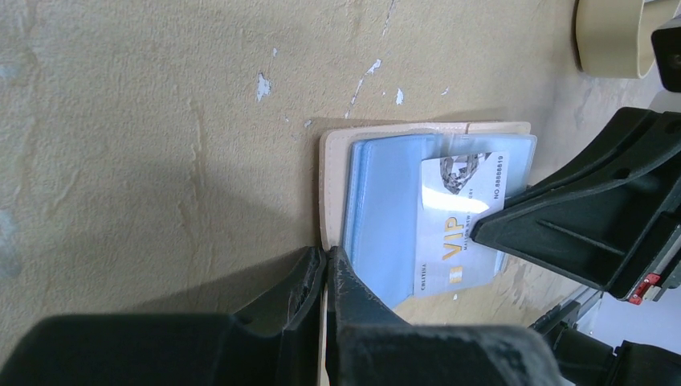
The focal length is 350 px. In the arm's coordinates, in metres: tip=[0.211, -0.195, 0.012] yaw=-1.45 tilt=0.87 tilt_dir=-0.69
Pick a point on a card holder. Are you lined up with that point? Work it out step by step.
Card holder: pixel (331, 185)
Where the gripper would land, going straight down: (318, 249)
Error right in the picture ≈ 0.003 m
Error up in the picture ≈ 0.030 m
Picture right, in the arm's axes = (cos(yaw), sin(yaw)) = (cos(-1.45), sin(-1.45)) = (0.121, -0.993)
Picture up, in the arm's axes = (-sin(yaw), cos(yaw)) = (0.993, 0.121)
Move = error right * picture right + error up * picture up = 0.003 * (0.121, -0.993) + 0.030 * (0.993, 0.121) = (0.030, 0.001) m
New position = tip + move = (0.211, -0.195) + (0.030, 0.001) = (0.241, -0.194) m
Distance to move = sqrt(0.030^2 + 0.001^2) = 0.030 m
Lined up (within 0.02 m)? 0.030 >= 0.02, so no
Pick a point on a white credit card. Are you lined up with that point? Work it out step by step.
White credit card: pixel (462, 225)
Where the gripper would land, going straight down: (318, 249)
Error right in the picture ≈ 0.087 m
Error up in the picture ≈ -0.005 m, ignoring height (the point only appears above the landing spot because of the viewpoint)
Picture right, in the arm's axes = (cos(yaw), sin(yaw)) = (cos(-1.45), sin(-1.45)) = (0.121, -0.993)
Picture up, in the arm's axes = (-sin(yaw), cos(yaw)) = (0.993, 0.121)
Move = error right * picture right + error up * picture up = 0.087 * (0.121, -0.993) + (-0.005) * (0.993, 0.121) = (0.006, -0.087) m
New position = tip + move = (0.211, -0.195) + (0.006, -0.087) = (0.217, -0.282) m
Distance to move = sqrt(0.006^2 + (-0.087)^2) = 0.087 m
Lined up (within 0.02 m)? 0.087 >= 0.02, so no
